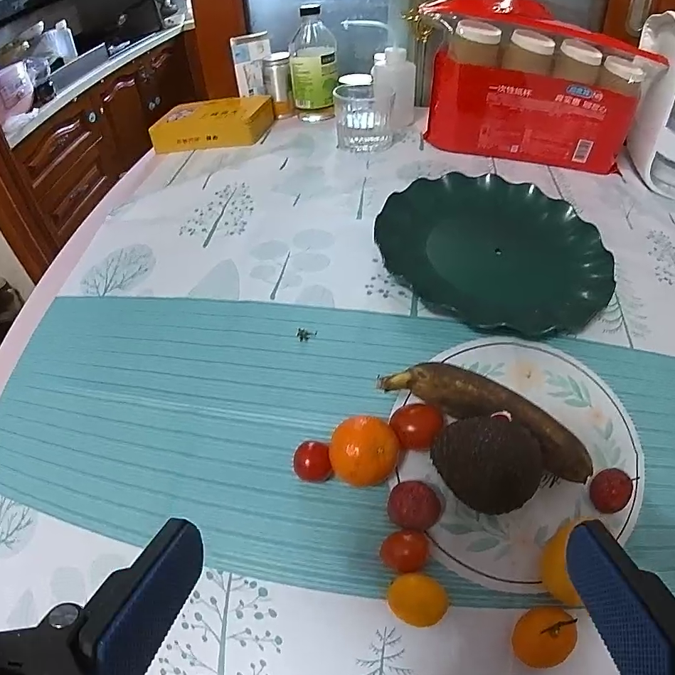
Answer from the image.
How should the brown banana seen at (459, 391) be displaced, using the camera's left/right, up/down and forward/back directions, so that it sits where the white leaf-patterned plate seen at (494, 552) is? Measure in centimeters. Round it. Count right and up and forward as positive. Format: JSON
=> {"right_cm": 2, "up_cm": -11, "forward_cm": -2}
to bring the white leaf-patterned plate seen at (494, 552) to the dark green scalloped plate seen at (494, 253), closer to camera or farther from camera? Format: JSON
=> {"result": "farther"}
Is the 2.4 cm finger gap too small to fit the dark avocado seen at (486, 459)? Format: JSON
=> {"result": true}
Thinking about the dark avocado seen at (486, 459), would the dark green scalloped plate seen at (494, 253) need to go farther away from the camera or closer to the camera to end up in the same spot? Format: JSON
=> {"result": "closer"}
